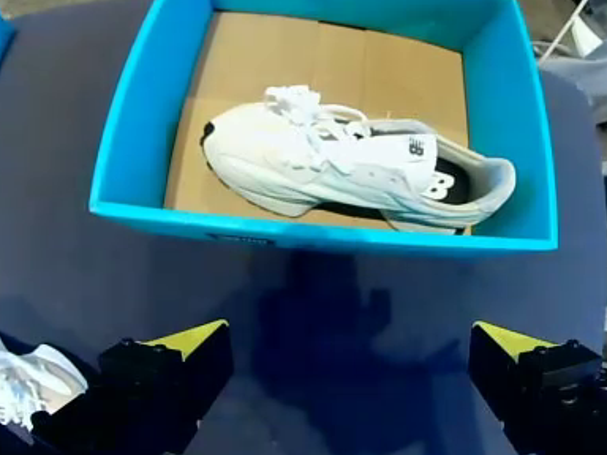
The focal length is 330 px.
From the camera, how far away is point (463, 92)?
387 millimetres

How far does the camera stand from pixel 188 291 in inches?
13.11

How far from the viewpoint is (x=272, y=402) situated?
0.326m

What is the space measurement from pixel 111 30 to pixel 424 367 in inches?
23.88

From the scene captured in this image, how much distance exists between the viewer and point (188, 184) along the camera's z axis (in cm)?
34.3

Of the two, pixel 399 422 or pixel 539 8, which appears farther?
pixel 539 8

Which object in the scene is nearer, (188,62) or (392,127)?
(392,127)

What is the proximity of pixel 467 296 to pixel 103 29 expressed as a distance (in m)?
0.615

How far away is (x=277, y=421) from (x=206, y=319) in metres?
0.135

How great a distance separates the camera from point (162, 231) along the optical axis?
290 millimetres

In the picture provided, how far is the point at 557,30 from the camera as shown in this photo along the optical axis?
1430mm

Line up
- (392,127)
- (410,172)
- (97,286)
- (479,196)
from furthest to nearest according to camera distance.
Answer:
(97,286) > (479,196) > (392,127) > (410,172)

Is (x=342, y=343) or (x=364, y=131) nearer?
(x=364, y=131)

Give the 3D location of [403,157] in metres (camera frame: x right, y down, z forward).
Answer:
(0.077, -0.055, 0.246)

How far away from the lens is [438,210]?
10.43 inches

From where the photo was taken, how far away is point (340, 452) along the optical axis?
323 mm

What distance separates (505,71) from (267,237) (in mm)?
314

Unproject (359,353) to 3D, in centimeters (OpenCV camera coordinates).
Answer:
(5.7, 13.7, 34.1)

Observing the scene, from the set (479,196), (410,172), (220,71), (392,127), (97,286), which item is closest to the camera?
(410,172)

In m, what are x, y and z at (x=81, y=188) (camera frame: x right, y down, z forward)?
(-0.268, -0.040, 0.333)

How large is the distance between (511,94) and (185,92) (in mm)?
368

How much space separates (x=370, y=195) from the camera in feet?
0.861

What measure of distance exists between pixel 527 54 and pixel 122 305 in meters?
0.510
